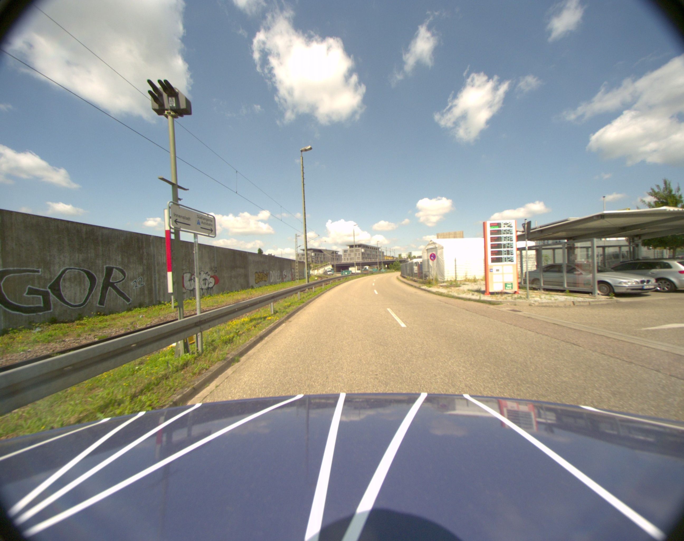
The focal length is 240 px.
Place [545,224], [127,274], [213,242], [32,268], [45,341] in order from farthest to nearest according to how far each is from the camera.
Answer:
[545,224] → [127,274] → [32,268] → [45,341] → [213,242]

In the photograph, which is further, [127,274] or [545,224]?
[545,224]

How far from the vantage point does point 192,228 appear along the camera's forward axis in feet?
14.1

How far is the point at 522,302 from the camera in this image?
959 cm

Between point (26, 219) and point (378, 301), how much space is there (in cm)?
1400

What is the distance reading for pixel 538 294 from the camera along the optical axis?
12.0 metres

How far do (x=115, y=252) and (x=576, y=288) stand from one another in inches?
848

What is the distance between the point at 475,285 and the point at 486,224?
7.32m

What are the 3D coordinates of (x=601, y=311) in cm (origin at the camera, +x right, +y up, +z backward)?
(880, -129, -818)

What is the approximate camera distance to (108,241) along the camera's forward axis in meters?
11.1

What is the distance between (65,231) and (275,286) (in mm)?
19785

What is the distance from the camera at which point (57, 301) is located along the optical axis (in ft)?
29.9

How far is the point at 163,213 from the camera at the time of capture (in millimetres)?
3696

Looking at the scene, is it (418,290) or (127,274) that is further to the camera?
(418,290)

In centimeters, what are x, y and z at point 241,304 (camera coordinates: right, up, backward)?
(-573, -177, -1351)

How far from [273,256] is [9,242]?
25507 millimetres

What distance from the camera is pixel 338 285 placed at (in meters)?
24.1

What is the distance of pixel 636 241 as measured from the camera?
14.8 m

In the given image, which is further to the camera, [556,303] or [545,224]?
[545,224]

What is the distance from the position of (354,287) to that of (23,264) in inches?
731

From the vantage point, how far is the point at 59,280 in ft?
30.2

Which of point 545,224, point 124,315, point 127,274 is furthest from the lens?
point 545,224

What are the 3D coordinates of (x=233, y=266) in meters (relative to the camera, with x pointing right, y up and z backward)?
(-10.20, 0.59, -22.29)
